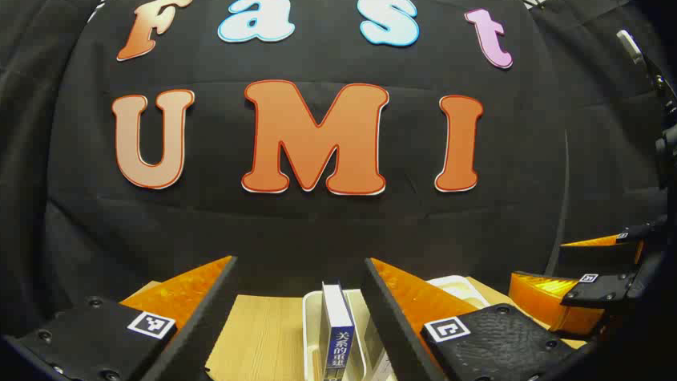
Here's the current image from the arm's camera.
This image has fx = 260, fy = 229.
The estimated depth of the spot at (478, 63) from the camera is 68.8cm.
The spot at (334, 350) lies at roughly 29.7cm from the camera.
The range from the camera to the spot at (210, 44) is 58.1cm.
